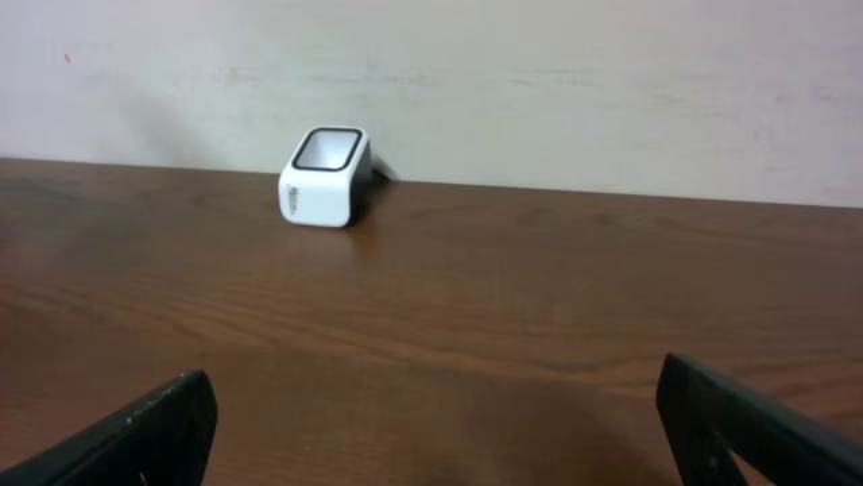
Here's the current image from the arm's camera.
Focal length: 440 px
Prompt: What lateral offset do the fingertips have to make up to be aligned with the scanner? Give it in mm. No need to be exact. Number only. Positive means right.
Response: -119

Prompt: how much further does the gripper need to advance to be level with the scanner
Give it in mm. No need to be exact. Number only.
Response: 410

